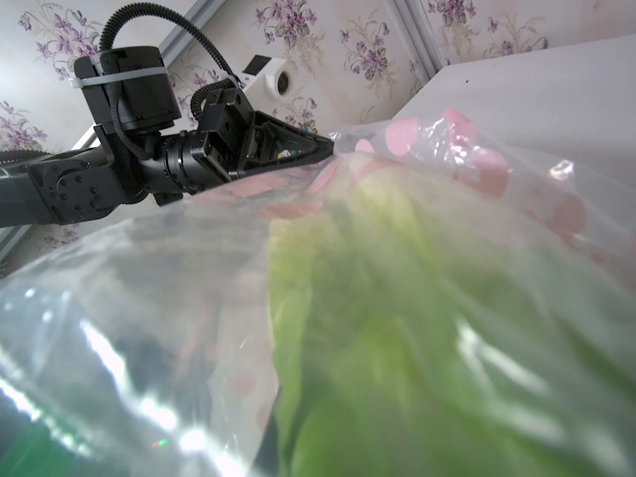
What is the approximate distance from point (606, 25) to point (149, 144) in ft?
1.90

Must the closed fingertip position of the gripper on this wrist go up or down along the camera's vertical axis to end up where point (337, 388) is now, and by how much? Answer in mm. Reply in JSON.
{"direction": "down", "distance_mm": 24}

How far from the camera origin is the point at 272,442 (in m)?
0.12

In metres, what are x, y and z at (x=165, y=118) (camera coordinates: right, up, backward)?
(-0.145, 0.106, -0.247)

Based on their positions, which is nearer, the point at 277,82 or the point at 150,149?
the point at 150,149

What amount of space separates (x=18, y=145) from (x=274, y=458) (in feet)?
2.53

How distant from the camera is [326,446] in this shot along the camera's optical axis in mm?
64

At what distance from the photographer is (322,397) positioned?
0.14 meters

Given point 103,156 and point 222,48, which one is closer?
point 103,156

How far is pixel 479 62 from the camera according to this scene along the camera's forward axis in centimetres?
51.3

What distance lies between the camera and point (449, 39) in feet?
1.87

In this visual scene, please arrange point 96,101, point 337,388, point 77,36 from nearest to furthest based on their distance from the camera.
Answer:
point 337,388
point 96,101
point 77,36

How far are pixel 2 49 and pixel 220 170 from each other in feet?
1.92

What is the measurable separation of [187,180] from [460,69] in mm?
560

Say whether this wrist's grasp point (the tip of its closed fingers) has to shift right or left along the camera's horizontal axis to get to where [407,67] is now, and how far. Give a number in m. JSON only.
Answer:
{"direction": "right", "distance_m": 0.215}

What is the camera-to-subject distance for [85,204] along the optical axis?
250mm

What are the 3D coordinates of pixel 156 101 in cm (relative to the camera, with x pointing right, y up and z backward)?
(-14.9, 11.8, -24.0)

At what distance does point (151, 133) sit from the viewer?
0.821 feet

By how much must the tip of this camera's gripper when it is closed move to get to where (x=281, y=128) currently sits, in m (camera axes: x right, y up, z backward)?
(-0.031, 0.145, -0.151)

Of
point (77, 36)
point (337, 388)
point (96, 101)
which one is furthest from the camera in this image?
point (77, 36)

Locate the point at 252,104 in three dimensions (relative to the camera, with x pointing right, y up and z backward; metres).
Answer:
(-0.067, 0.126, -0.267)

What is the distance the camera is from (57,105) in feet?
1.65

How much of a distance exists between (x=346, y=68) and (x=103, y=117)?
531 millimetres

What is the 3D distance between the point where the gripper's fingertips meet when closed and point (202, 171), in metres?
0.21

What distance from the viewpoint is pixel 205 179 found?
0.802ft

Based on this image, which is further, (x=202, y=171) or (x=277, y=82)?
(x=277, y=82)

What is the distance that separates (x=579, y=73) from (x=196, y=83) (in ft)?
2.06
